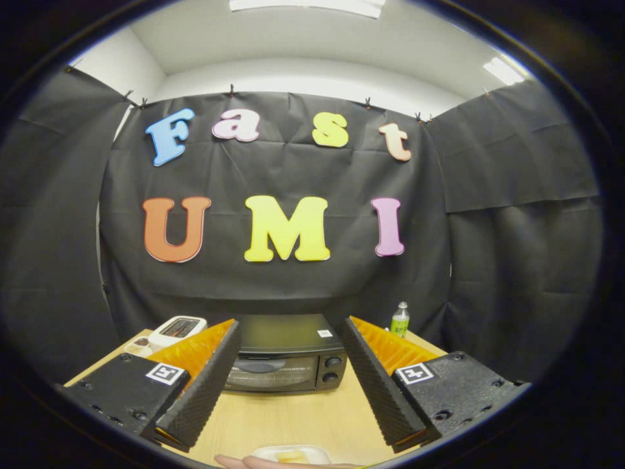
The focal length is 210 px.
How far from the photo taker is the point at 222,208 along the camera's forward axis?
0.78 m

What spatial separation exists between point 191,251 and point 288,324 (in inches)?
19.10

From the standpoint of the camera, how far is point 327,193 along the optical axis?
3.006 ft

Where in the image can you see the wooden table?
[290, 417]

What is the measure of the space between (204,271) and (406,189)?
1.03 meters

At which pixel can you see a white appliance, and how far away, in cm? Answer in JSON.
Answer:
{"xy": [177, 329], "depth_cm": 43.4}

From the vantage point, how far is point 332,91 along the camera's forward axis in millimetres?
1024

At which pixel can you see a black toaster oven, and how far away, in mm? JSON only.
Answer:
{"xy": [284, 355], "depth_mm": 357}

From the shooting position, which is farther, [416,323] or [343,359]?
[416,323]

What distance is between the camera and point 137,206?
0.65m

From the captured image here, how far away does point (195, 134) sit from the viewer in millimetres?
786

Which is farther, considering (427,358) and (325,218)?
(325,218)

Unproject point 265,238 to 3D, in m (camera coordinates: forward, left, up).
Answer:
(0.809, 0.182, -0.019)

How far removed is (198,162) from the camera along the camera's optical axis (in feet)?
2.55

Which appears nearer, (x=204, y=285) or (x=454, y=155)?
(x=204, y=285)

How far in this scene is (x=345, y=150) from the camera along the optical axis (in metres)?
0.97

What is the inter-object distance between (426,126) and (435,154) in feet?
0.97

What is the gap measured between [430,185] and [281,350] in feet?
3.79

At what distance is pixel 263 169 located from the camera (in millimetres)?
851

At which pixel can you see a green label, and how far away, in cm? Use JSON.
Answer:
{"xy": [396, 324], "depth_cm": 59.6}

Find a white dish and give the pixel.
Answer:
(292, 453)

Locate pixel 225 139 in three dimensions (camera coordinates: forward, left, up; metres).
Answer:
(0.825, 0.396, 0.514)
